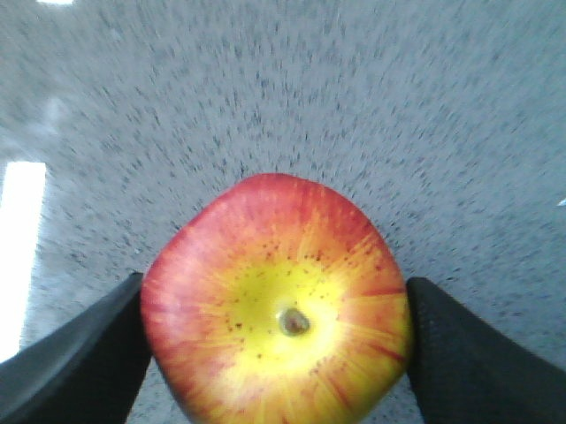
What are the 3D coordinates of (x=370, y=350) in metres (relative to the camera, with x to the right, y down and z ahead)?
(0.019, 0.033, 0.094)

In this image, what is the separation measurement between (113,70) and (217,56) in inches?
2.41

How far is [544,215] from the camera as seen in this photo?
256 mm

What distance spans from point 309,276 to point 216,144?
6.66 inches

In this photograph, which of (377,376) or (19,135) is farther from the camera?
(19,135)

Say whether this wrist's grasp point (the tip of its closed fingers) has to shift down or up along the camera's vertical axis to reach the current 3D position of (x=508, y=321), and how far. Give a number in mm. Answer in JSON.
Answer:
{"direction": "down", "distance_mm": 37}

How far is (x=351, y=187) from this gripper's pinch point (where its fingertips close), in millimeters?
143

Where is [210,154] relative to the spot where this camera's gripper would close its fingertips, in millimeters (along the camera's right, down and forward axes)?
(-41, -55, 131)

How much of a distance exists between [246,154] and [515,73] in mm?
181

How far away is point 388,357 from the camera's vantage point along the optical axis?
97mm

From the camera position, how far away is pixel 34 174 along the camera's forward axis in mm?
239

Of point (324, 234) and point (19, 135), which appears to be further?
point (19, 135)

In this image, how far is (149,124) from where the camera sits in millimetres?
253

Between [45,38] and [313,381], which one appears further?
[45,38]

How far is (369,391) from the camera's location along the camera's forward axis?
9.3 cm

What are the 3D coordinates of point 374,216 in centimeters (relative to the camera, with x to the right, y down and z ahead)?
(5.3, 1.1, 24.9)

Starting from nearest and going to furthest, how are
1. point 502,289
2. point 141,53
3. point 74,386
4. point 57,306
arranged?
point 74,386 → point 57,306 → point 502,289 → point 141,53

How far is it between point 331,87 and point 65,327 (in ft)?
0.715

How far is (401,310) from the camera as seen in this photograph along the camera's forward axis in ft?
0.360

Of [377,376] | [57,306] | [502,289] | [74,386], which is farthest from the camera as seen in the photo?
[502,289]

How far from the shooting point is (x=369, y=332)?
9.5 cm

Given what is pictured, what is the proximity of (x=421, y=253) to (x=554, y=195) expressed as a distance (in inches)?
3.55

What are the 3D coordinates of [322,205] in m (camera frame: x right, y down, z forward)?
(0.009, 0.002, 0.101)

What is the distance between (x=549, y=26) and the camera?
293 millimetres

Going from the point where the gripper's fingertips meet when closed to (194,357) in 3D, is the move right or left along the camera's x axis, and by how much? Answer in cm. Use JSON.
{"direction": "left", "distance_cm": 1.9}

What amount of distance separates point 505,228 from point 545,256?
0.087ft

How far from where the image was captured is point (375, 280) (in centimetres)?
9.9
